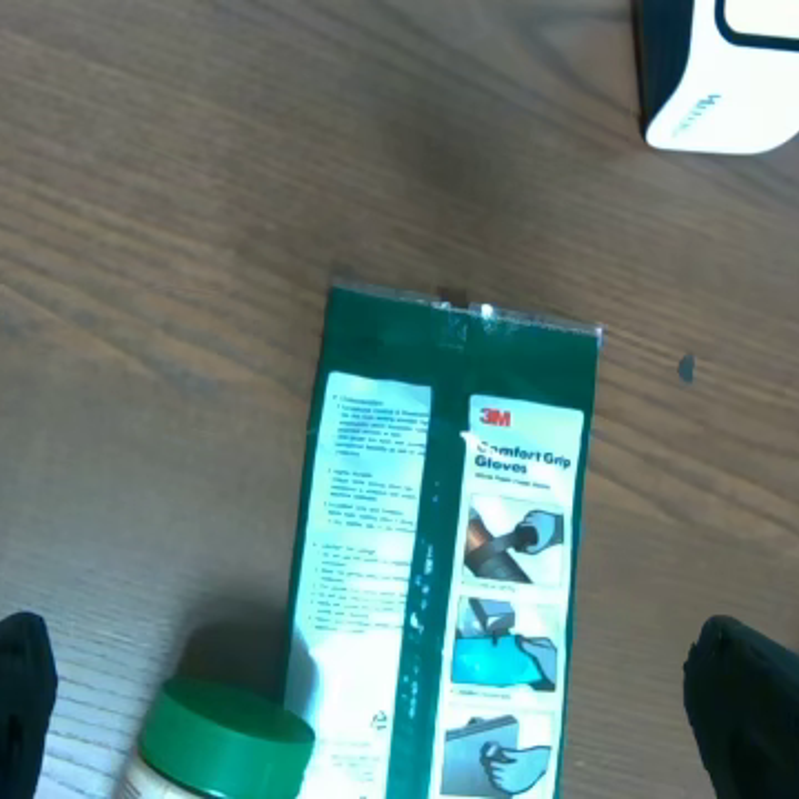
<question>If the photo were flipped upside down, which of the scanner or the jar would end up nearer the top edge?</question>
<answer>the jar</answer>
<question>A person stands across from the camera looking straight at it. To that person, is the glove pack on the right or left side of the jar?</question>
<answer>left</answer>
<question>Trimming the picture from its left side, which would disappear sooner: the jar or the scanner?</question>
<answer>the jar</answer>
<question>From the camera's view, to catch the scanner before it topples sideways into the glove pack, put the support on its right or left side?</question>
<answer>left</answer>
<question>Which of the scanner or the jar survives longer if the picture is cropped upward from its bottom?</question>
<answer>the scanner</answer>
